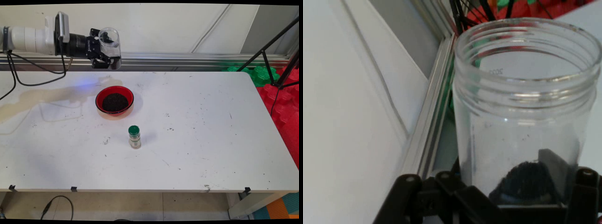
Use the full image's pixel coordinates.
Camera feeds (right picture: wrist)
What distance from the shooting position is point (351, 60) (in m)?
0.67

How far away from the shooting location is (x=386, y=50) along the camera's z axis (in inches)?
31.58

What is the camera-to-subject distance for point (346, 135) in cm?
60.0

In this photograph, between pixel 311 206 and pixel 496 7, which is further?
pixel 496 7

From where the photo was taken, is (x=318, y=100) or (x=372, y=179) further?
(x=372, y=179)

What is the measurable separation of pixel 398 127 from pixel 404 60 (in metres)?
0.23

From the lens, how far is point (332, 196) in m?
0.53

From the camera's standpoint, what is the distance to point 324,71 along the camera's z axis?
595 mm

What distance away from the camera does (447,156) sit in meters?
0.89

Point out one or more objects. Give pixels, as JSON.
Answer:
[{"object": "little dark granular stuff", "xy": [527, 182]}, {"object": "jar", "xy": [527, 116]}]

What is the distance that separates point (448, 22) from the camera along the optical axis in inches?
43.18

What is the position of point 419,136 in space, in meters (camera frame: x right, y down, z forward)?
(-0.084, 0.063, 0.720)

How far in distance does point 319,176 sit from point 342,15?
1.271ft

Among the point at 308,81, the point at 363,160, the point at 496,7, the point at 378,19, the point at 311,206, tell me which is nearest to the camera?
the point at 311,206

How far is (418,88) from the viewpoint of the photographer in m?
0.89

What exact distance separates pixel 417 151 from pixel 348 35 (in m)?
0.32

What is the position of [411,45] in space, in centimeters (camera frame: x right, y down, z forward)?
(-13.4, -21.8, 92.8)

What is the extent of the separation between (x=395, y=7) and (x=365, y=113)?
0.41m
